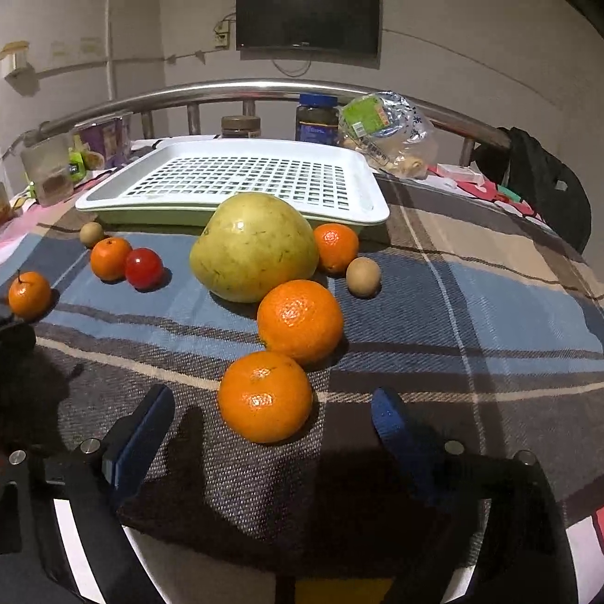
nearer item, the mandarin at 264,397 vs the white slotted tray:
the mandarin
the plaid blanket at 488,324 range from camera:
0.176 meters
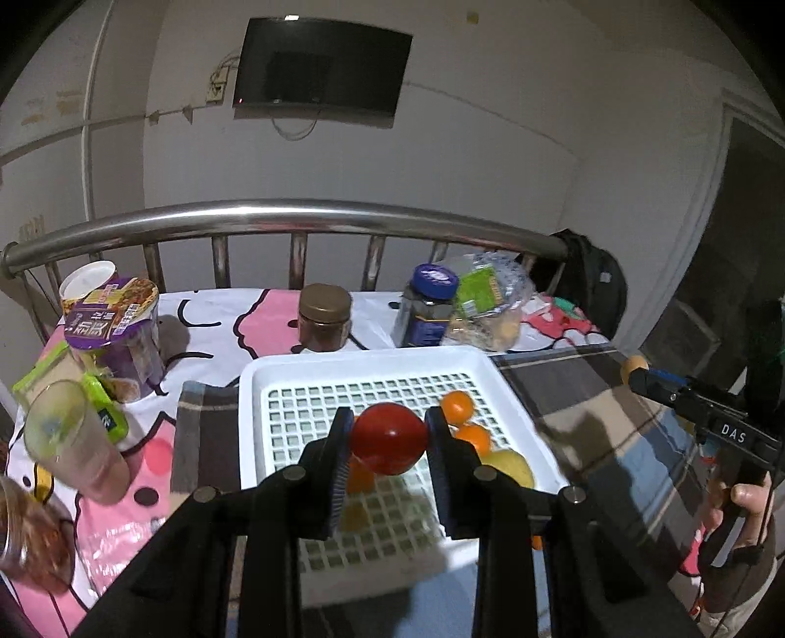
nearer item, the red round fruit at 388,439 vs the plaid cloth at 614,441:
the red round fruit
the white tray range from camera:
0.326 meters
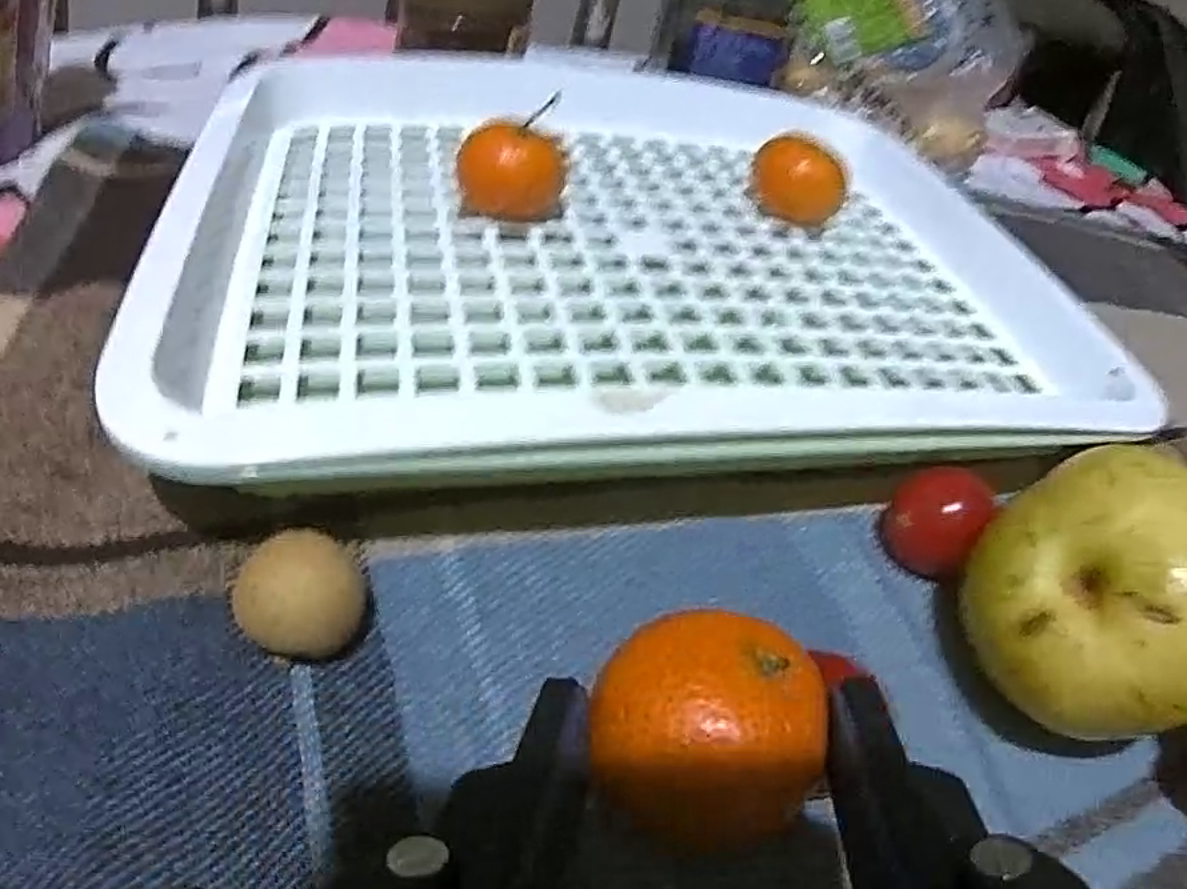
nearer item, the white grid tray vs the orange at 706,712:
the orange
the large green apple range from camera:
0.152 meters
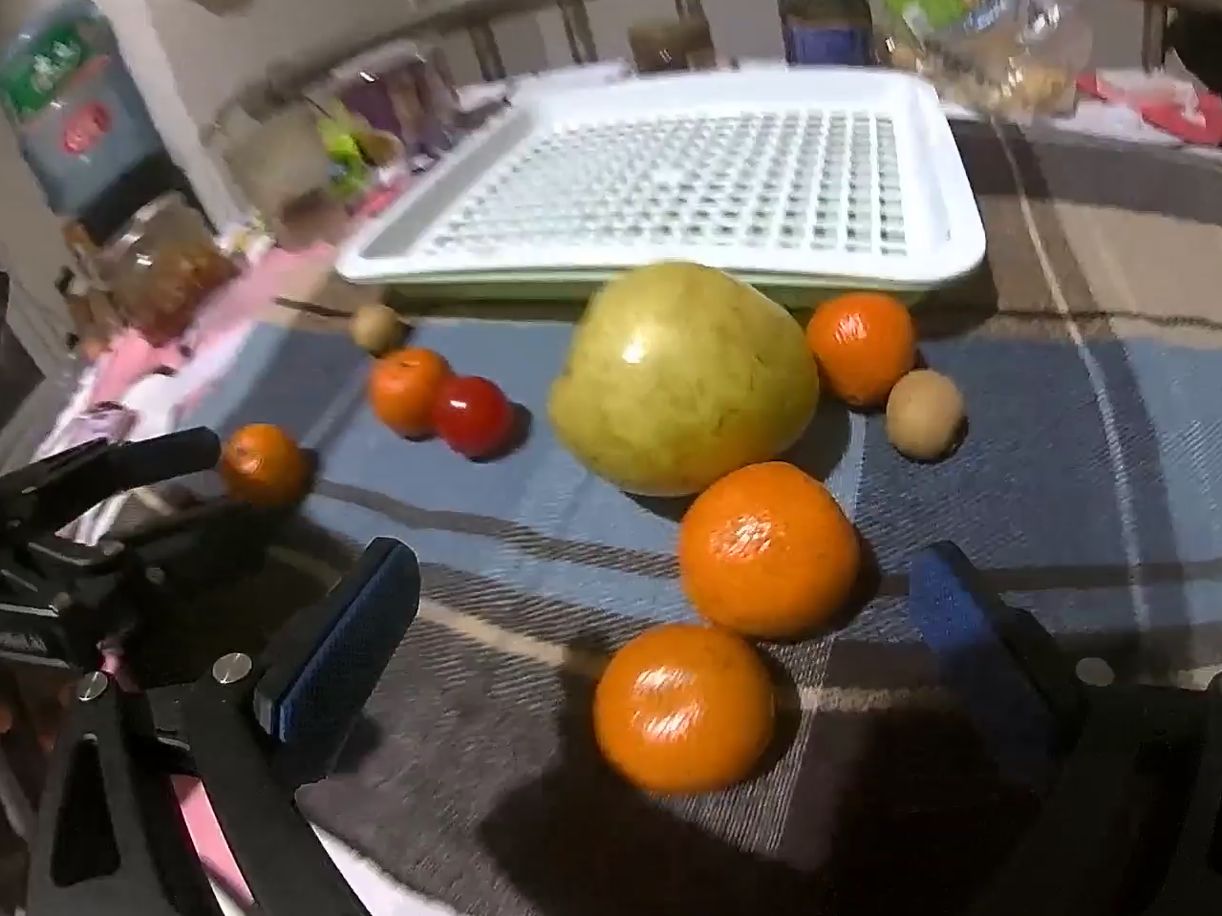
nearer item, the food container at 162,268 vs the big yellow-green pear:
the big yellow-green pear
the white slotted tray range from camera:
0.302 meters
